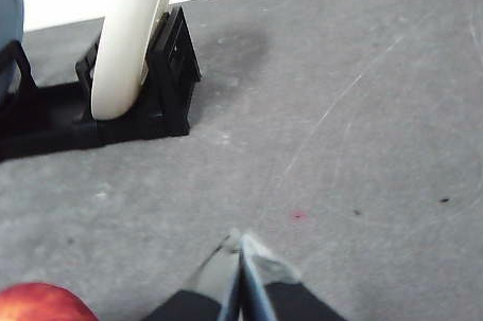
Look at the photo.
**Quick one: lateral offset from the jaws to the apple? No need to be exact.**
It comes to 91 millimetres left.

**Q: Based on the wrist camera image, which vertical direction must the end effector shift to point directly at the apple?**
Camera frame says down.

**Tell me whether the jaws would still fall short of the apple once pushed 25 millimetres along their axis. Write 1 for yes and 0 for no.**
1

